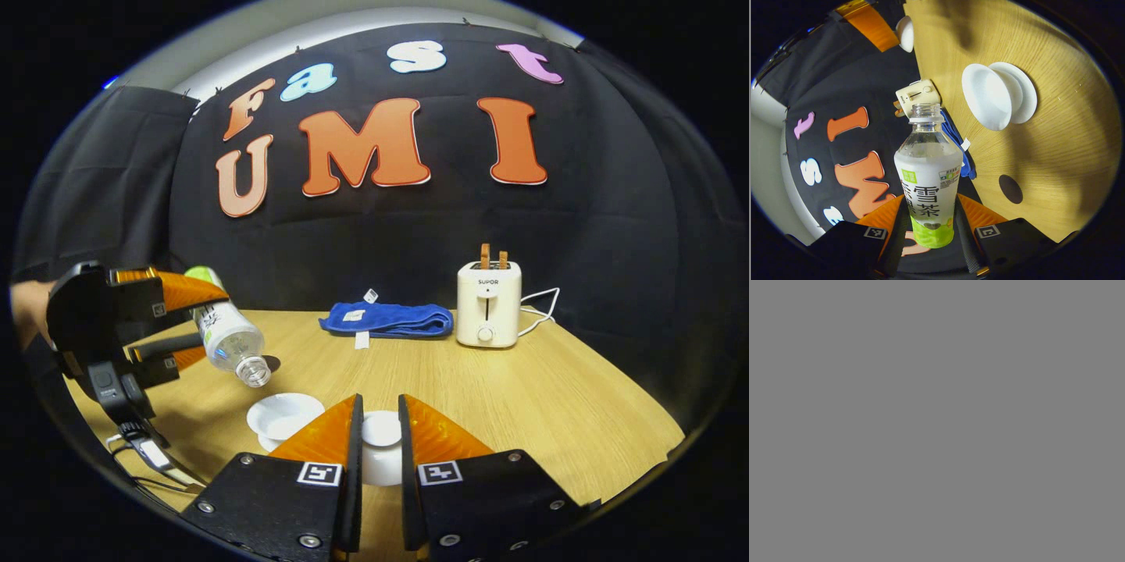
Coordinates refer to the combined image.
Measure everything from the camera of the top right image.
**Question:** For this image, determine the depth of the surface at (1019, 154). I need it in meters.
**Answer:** Close to 0.190 m.

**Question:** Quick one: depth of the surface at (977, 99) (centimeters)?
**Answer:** 14.7 cm.

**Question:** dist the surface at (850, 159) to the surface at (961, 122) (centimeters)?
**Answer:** About 60.5 cm.

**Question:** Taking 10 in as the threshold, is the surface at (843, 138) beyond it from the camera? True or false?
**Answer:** true

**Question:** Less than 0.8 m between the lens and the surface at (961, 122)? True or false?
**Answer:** true

